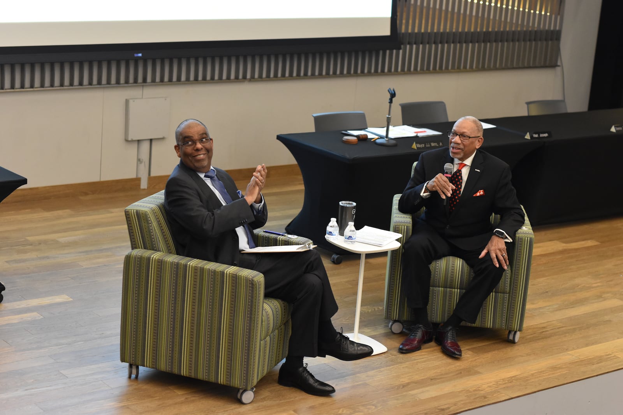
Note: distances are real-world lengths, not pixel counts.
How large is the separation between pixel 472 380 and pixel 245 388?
138 cm

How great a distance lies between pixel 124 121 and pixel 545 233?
382 cm

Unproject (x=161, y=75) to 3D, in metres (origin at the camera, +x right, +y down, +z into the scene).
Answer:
(-1.34, -1.18, 12.47)

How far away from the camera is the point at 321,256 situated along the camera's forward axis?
10232mm

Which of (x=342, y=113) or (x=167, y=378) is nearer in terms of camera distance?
(x=167, y=378)

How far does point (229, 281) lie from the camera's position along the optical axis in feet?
20.2

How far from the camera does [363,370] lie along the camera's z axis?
718cm

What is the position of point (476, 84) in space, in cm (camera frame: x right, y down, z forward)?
(190, -142, 1614)

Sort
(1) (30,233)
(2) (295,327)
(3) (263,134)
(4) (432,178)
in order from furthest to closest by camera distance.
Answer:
(3) (263,134) → (1) (30,233) → (4) (432,178) → (2) (295,327)

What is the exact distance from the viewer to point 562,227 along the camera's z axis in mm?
12085

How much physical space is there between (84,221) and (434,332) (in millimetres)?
3978

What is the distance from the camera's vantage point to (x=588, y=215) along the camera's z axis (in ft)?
40.1

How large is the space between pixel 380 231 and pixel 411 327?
61 centimetres

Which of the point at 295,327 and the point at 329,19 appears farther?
the point at 329,19

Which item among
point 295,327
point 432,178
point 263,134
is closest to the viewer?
point 295,327

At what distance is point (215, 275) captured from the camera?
243 inches

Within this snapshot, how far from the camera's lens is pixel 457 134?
7960 millimetres

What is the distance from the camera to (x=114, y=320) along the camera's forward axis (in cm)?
792

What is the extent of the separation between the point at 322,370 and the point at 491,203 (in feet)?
5.08

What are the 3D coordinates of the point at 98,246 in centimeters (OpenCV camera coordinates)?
(-153, 28, 1006)

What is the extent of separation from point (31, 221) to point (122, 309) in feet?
14.6

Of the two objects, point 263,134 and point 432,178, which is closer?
point 432,178

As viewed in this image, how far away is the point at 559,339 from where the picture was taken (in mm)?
8122
